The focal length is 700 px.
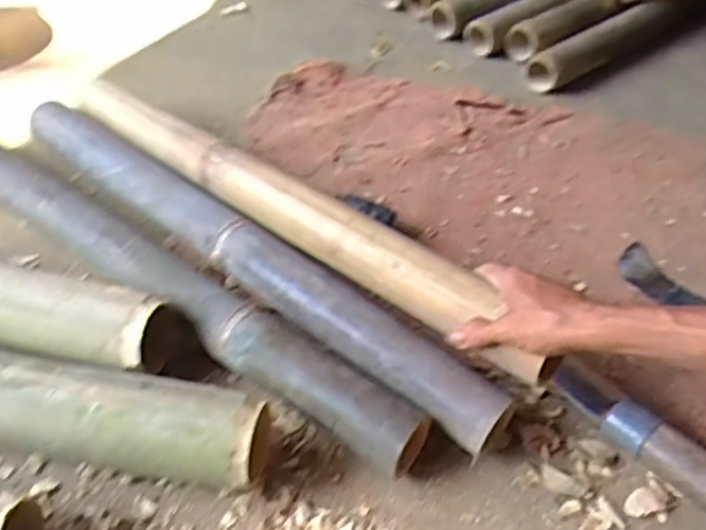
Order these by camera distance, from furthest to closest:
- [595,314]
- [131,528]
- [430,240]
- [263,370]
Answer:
[430,240] > [263,370] > [131,528] > [595,314]

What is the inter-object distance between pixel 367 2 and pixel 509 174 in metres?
0.53

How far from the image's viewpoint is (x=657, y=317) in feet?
1.48

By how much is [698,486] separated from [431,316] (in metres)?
0.24

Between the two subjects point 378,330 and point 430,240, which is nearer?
point 378,330

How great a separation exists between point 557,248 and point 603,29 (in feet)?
1.19

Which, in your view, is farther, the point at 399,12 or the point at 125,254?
the point at 399,12

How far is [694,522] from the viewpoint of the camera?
0.55m

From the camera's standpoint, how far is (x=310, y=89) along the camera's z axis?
3.195 ft

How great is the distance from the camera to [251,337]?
61.0 centimetres

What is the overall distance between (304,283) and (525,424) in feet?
0.76

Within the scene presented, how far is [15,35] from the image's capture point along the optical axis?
1.11 metres

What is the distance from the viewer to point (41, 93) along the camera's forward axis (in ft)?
2.92

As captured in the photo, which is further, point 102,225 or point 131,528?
point 102,225

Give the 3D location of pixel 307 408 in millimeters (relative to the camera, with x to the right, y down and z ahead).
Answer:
(-37, 119, 584)

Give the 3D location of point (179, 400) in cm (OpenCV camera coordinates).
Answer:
(-13.1, 10.2, 53.2)

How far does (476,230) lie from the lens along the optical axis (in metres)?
0.77

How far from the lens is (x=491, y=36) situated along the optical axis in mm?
1032

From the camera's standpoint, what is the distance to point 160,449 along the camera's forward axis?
0.53 metres

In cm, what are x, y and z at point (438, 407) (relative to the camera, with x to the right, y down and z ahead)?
(6.9, 11.5, 57.0)

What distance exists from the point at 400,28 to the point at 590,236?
54.2 cm

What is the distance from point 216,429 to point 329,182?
0.38 m

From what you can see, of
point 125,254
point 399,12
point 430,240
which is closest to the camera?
point 125,254
